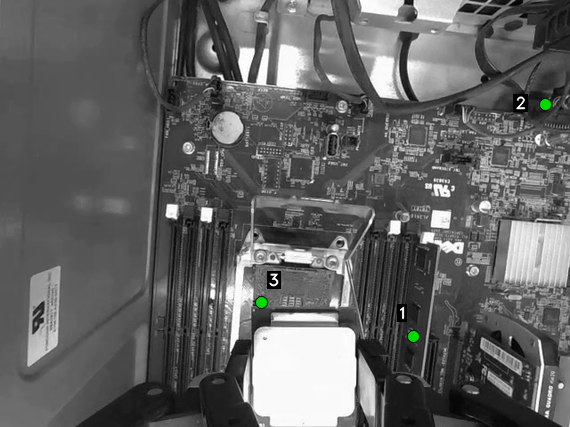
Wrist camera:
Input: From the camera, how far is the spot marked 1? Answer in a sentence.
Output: From where the picture was taken, the spot marked 1 is about 8.7 inches away.
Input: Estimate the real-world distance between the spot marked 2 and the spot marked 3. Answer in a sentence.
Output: Between the spot marked 2 and the spot marked 3, the distance is 8.9 inches.
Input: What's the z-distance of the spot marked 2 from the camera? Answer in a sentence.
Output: The camera is separated from the spot marked 2 by 9.0 inches.
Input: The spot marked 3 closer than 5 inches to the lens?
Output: No
